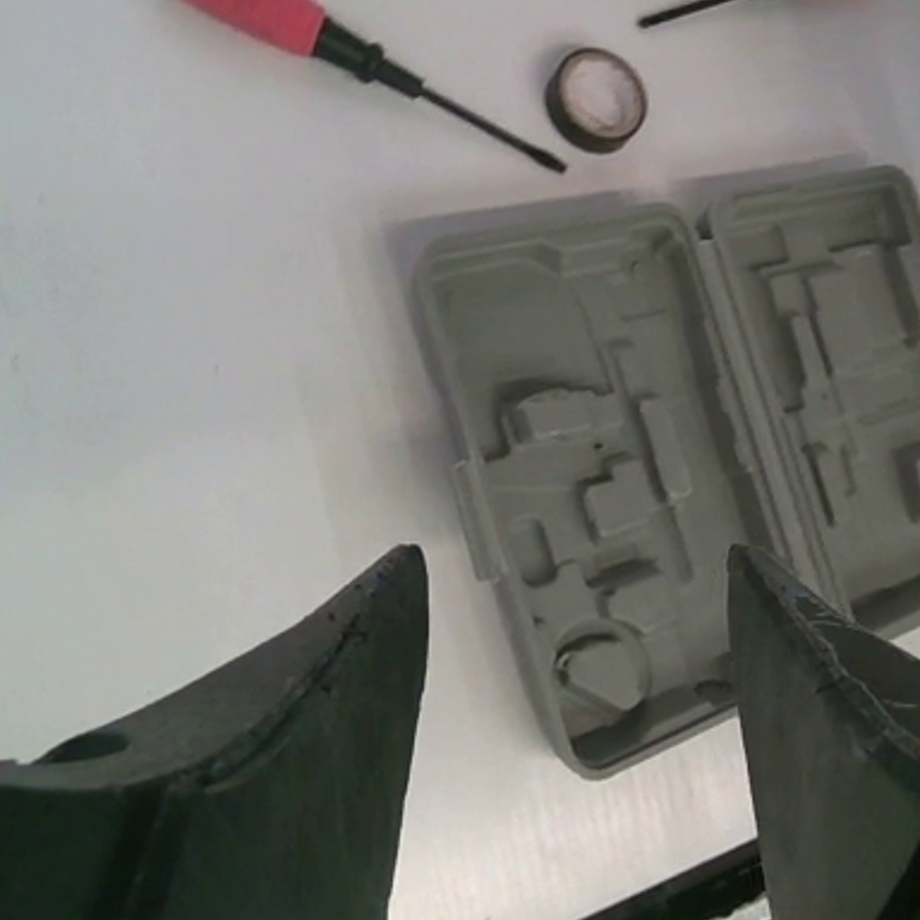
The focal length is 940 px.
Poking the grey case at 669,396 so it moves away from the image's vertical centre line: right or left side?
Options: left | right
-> left
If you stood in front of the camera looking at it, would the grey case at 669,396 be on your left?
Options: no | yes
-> yes
